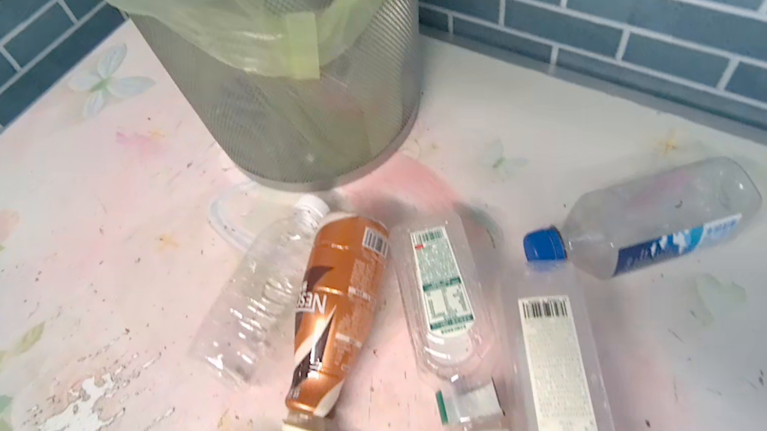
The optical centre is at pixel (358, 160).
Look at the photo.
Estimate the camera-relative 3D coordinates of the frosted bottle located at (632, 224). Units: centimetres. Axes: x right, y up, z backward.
18.3, -2.2, -36.5
